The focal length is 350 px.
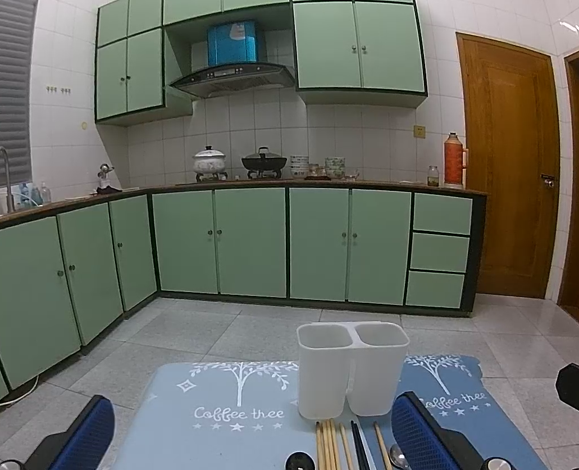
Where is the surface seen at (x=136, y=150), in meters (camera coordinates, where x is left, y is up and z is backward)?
(1.288, 0.772, -2.718)

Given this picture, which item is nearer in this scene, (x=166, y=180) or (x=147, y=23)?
(x=147, y=23)

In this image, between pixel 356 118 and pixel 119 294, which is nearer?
pixel 119 294

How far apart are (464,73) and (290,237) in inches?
71.71

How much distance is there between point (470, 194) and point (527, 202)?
909mm

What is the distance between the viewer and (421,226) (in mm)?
1902

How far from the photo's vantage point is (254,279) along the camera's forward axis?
2.161m

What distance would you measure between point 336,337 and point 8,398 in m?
1.479

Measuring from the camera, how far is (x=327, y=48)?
189.6 centimetres

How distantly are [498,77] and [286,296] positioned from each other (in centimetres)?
232.2

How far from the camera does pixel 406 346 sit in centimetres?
41.8

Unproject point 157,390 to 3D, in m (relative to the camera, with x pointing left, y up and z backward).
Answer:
(0.211, -0.245, -0.482)

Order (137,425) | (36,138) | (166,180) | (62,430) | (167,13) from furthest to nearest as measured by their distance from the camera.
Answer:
(166,180)
(167,13)
(36,138)
(62,430)
(137,425)

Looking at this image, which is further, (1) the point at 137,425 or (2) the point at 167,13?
(2) the point at 167,13

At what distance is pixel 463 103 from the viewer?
2.195m

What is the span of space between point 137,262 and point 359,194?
1418 millimetres

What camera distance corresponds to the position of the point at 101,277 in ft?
5.482

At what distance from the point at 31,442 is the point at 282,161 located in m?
2.075

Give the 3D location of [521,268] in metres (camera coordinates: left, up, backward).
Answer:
(-1.879, -0.171, -2.323)

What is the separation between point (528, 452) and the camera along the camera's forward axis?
12.77 inches

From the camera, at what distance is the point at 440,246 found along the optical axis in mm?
1901

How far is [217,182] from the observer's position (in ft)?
7.119

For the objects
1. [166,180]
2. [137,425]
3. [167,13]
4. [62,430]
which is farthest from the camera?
[166,180]
